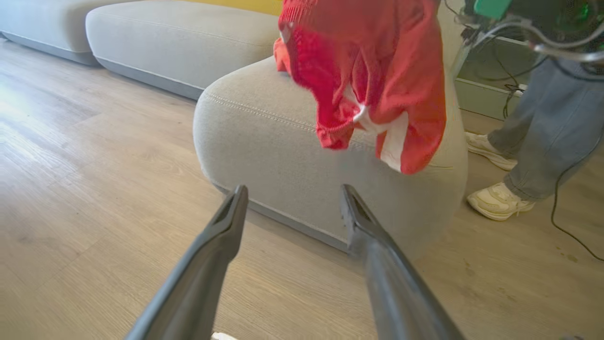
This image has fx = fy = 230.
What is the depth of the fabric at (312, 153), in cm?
45.0
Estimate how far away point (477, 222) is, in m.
0.710
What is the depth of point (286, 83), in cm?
48.3
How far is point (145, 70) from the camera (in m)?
1.049
